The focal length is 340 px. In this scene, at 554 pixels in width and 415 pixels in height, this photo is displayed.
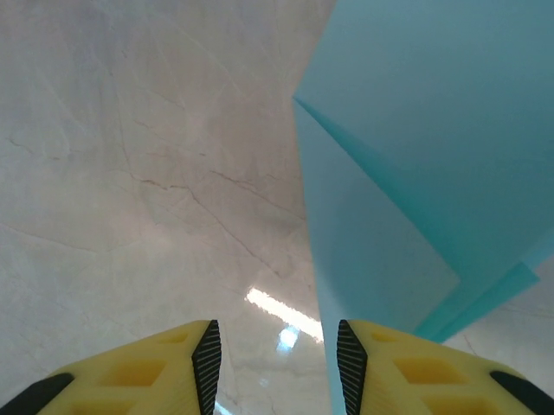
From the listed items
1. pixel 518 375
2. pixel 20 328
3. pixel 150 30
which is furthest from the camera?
pixel 20 328

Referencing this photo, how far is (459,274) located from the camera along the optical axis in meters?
0.114

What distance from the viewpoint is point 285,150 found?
140 mm

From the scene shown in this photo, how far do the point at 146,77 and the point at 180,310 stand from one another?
0.380ft

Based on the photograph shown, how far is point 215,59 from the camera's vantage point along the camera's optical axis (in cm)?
14.9

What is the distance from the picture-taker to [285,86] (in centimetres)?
13.7

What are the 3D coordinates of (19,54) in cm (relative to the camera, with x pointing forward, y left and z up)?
(20.2, 15.2, 9.2)

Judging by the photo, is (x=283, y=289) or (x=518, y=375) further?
(x=283, y=289)

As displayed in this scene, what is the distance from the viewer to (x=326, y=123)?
0.132 meters

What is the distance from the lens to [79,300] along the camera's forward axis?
0.197 metres

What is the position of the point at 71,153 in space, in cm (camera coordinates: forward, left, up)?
(19.0, 11.4, 3.1)

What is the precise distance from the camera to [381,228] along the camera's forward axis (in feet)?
0.406

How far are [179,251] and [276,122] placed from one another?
0.254 feet

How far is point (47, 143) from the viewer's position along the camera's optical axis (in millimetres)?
198

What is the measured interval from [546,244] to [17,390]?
30.7 centimetres

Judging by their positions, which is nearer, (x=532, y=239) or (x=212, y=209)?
(x=532, y=239)

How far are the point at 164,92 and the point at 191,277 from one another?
0.090m

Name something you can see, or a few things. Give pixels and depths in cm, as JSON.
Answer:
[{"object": "paper", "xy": [415, 147], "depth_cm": 11.8}]
